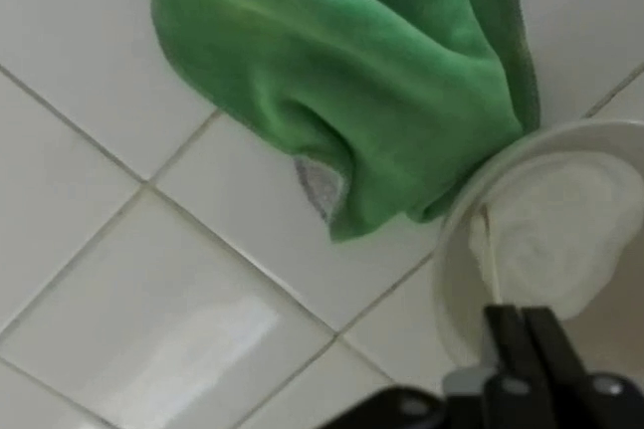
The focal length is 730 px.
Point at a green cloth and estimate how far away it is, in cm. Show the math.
Pixel: (358, 64)
Edges: (202, 94), (523, 26)
Apparent span = sqrt((523 - 202)**2 + (94 - 26)**2) = 328 px
Actual span ~ 12.8 cm
Depth = focal length * actual span / apparent span = 730 * 12.8 / 328 = 28.5 cm
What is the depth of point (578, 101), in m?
0.312
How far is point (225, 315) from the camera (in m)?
0.341
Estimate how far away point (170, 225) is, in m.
0.316
